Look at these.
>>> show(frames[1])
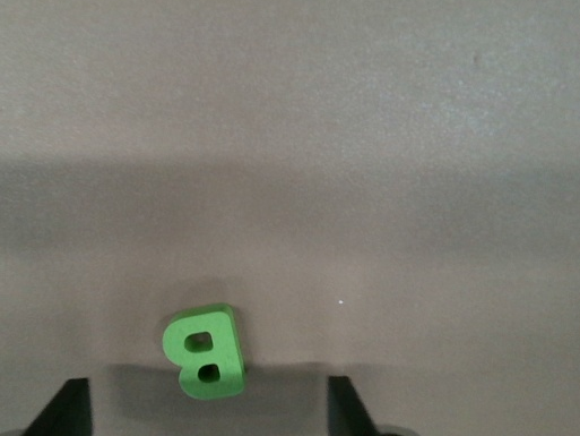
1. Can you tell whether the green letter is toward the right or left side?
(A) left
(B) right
A
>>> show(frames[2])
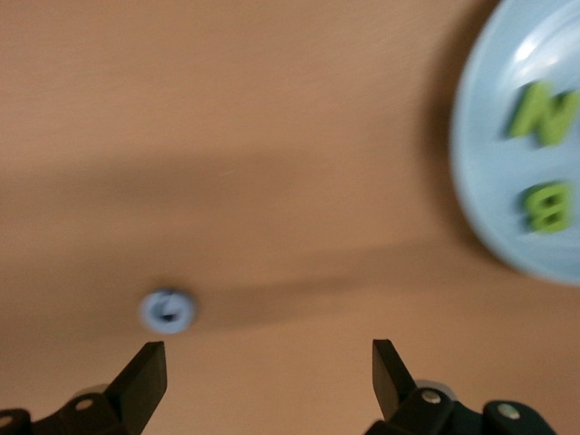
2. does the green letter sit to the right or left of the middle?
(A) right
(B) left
A
